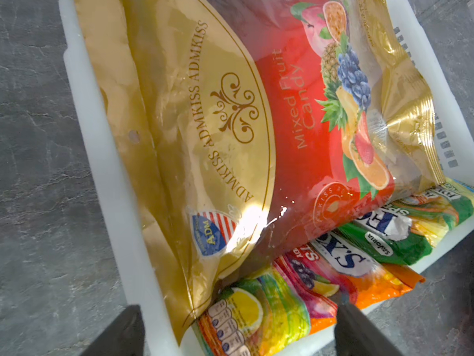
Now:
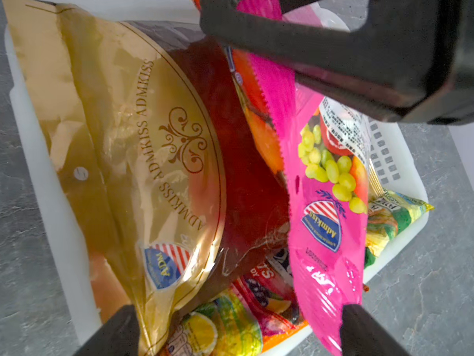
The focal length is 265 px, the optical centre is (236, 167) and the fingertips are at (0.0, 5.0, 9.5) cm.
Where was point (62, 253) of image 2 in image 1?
[114, 214]
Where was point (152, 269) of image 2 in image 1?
[198, 235]
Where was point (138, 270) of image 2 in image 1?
[184, 235]
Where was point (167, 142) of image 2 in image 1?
[218, 109]
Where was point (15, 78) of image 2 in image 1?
[71, 40]
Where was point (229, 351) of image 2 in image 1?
[275, 329]
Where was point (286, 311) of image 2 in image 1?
[334, 295]
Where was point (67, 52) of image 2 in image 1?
[123, 12]
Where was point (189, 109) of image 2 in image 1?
[242, 75]
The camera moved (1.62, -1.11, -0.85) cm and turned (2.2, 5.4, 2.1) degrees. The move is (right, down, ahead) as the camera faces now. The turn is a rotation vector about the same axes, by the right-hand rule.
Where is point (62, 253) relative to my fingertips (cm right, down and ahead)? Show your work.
Match in image 1: (114, 214)
Lens distortion: small
With the camera's turn undone = (114, 214) rotated by (-2.2, -5.4, -2.1) degrees = (83, 232)
Parallax in x = 83 - 62 = 21 px
Pixels from centre = 83 - 236 = -153 px
Depth = (focal length × move right - pixels from centre × move ahead) / parallax = (265 × 1.62 - (-153) × (-0.85)) / 21 = (429.3 - 130.05) / 21 = 299.25 / 21 = 14.2 cm
Right of the camera ≈ -9.3 cm
Down from the camera ≈ 4.3 cm
Offset = (right, down, depth) - fingertips = (-9.3, 4.3, 14.2) - (0.0, 5.0, 9.5) = (-9.3, -0.7, 4.7) cm
Between the fingers? no
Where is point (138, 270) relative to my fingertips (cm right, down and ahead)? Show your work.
Match in image 1: (184, 235)
Lens distortion: small
With the camera's turn undone = (184, 235) rotated by (-2.2, -5.4, -2.1) degrees = (160, 250)
Parallax in x = 160 - 138 = 22 px
Pixels from centre = 160 - 236 = -76 px
Depth = (focal length × move right - pixels from centre × move ahead) / parallax = (265 × 1.62 - (-76) × (-0.85)) / 22 = (429.3 - 64.6) / 22 = 364.7 / 22 = 16.6 cm
Right of the camera ≈ -6.1 cm
Down from the camera ≈ 6.0 cm
Offset = (right, down, depth) - fingertips = (-6.1, 6.0, 16.6) - (0.0, 5.0, 9.5) = (-6.1, 1.0, 7.1) cm
Between the fingers? no
